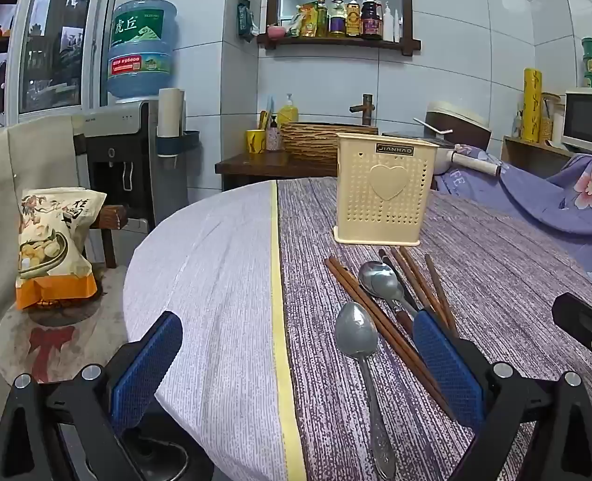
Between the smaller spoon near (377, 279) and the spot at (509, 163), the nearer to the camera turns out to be the smaller spoon near (377, 279).
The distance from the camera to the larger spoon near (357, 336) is 220 millimetres.
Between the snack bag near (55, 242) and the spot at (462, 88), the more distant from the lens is the spot at (462, 88).
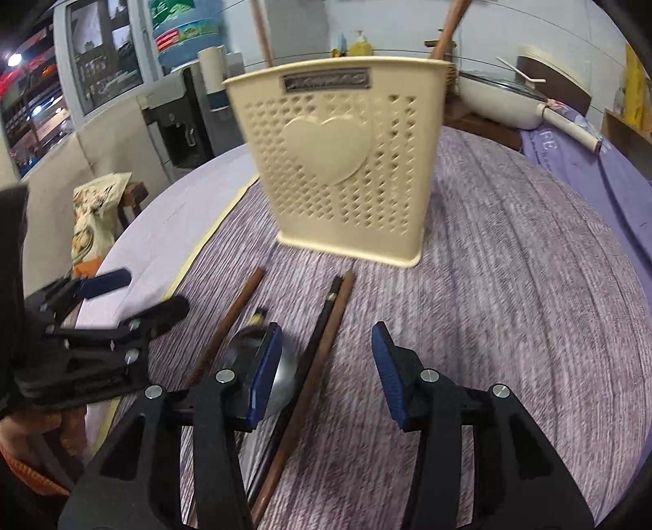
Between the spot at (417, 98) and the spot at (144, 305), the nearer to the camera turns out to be the spot at (417, 98).
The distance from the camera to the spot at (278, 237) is 238 millimetres.
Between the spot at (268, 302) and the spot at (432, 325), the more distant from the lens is the spot at (268, 302).
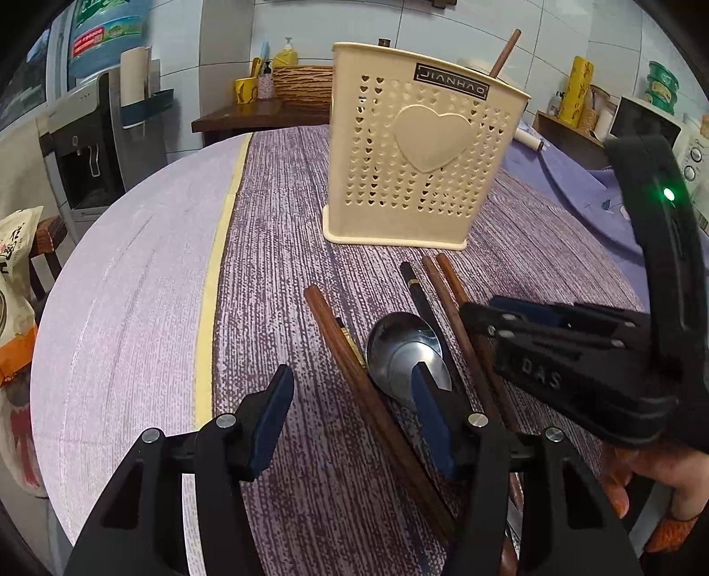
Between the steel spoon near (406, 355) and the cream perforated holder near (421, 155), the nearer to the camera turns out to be the steel spoon.
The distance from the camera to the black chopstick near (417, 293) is 186 millimetres.
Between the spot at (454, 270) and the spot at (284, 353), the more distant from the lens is the spot at (454, 270).
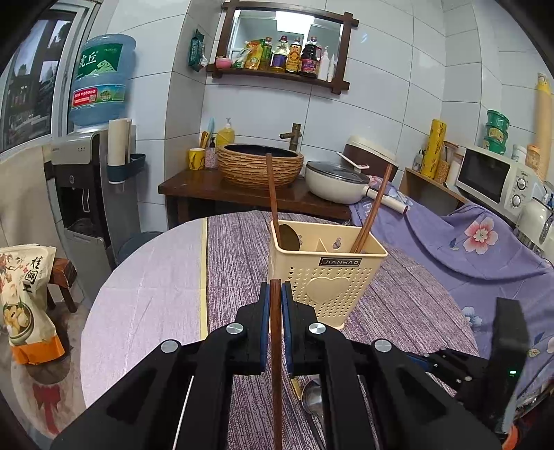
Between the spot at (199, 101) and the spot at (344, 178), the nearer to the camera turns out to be the spot at (344, 178).
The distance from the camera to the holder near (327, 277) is 241 millimetres.
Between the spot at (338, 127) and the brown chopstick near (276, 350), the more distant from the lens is the spot at (338, 127).
